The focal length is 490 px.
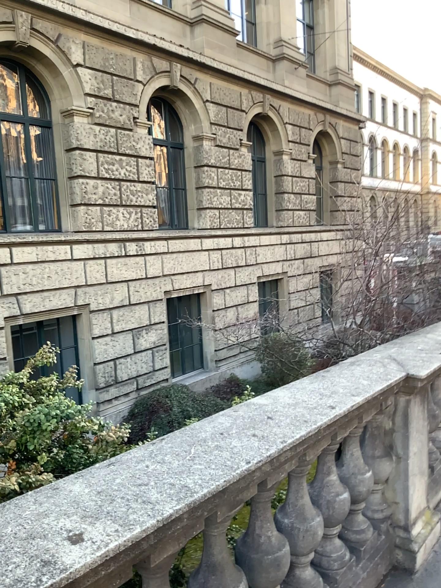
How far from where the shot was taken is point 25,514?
1042 mm

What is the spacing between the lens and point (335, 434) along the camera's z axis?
209 cm

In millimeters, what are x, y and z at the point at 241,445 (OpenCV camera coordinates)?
(63, 463, 1423)

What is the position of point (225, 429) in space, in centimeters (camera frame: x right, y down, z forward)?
(2, 45, 154)

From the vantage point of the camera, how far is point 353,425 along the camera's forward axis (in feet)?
7.23

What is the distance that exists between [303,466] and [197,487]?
817mm

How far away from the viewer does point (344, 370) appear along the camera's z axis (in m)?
2.34

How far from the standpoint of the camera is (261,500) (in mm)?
1682

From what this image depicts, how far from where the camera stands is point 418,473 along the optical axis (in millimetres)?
2539

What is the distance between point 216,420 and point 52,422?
74cm

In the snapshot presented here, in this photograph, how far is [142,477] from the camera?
121cm

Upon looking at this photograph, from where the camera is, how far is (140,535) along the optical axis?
1.02 metres

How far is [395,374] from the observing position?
6.85ft

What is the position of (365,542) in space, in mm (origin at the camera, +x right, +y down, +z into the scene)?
(693, 1211, 2311)

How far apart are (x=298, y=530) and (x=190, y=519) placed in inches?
29.5
